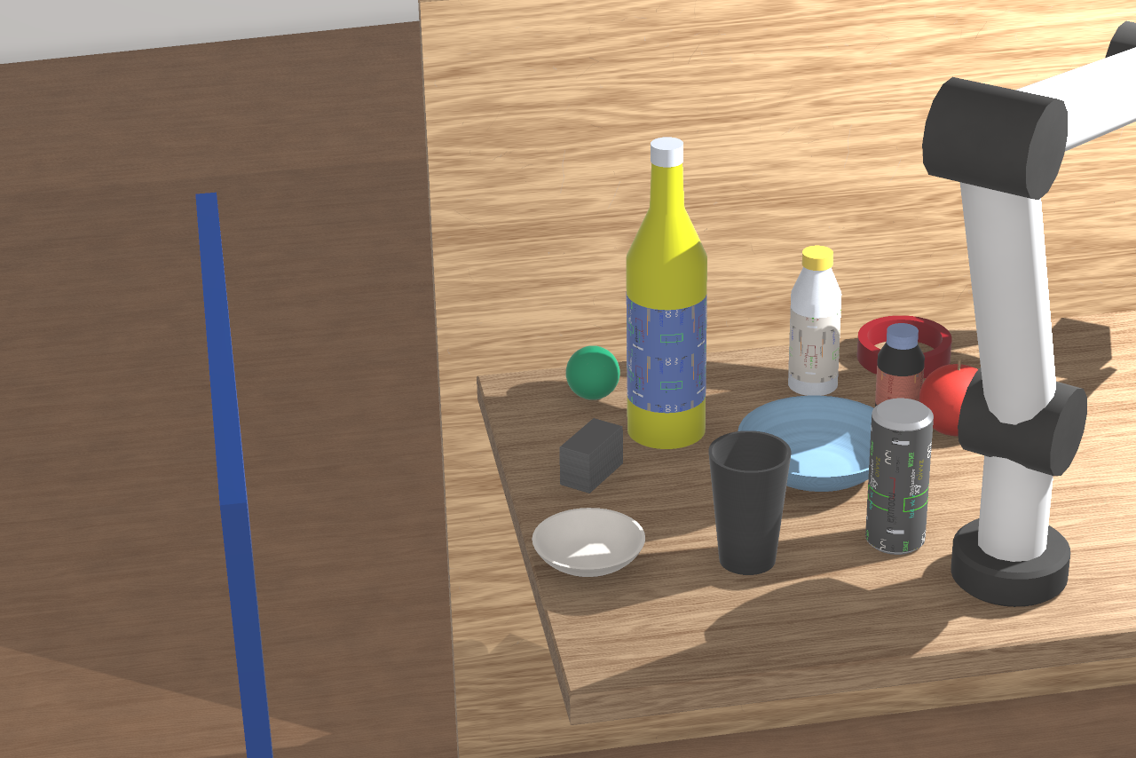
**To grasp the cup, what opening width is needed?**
0.06 metres.

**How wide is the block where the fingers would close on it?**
0.05 metres.

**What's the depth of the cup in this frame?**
1.97 metres.

